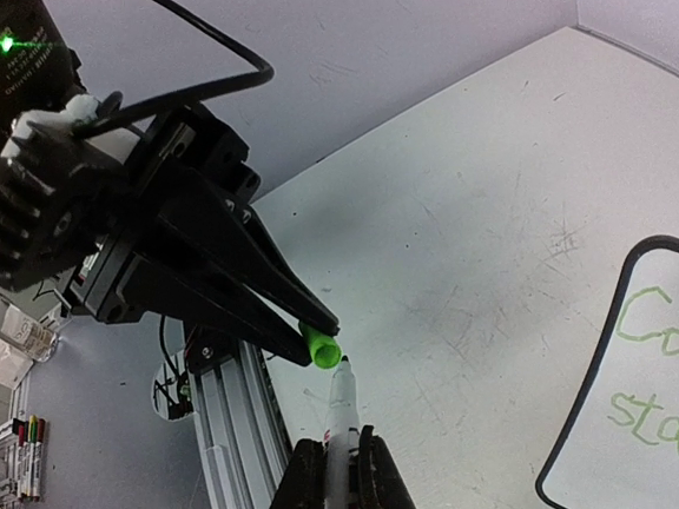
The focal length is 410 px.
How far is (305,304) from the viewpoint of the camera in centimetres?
14.8

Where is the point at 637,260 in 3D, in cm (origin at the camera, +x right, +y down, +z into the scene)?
(13.8, 0.3, 15.5)

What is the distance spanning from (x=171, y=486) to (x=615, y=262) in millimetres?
521

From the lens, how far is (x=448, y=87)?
601 mm

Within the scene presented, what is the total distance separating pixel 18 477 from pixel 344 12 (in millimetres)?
896

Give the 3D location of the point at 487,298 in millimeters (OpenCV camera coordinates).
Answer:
(143, 43, 374)

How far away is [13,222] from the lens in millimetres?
63

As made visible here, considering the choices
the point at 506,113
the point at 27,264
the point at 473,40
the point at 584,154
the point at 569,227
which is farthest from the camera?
the point at 473,40

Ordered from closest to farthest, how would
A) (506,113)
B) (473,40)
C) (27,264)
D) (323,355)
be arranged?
(27,264) → (323,355) → (506,113) → (473,40)

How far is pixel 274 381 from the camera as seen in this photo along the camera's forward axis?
420mm

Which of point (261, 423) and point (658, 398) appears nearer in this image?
point (658, 398)

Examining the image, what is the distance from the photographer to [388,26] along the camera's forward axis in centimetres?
53.9

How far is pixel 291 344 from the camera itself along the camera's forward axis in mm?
148

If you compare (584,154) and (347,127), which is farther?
(347,127)

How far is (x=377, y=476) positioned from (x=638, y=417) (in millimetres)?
190

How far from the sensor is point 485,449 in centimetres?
29.5

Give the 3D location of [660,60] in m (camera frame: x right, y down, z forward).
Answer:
(0.537, -0.324, 0.479)

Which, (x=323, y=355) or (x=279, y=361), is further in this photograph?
(x=279, y=361)

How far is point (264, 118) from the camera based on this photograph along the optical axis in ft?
1.865

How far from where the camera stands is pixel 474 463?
292mm

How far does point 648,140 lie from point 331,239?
16.75 inches

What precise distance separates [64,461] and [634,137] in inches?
35.40

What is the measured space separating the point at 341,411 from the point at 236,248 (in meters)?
0.068
